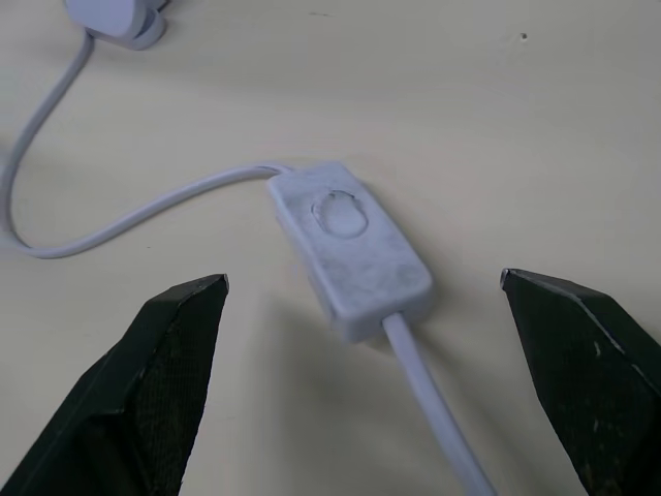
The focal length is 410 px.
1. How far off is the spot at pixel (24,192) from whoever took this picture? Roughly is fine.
roughly 20 cm
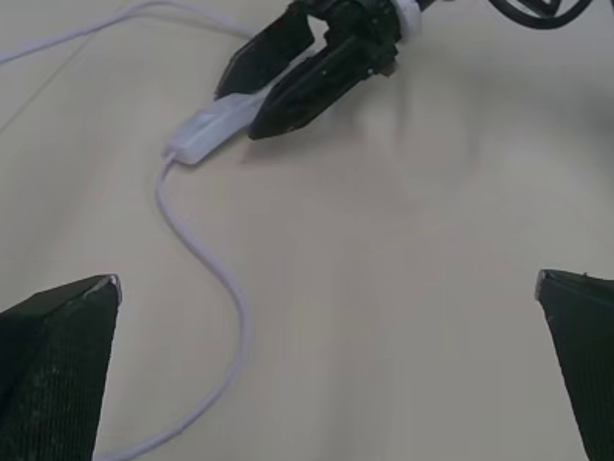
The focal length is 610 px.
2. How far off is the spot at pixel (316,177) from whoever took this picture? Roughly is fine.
roughly 34 cm
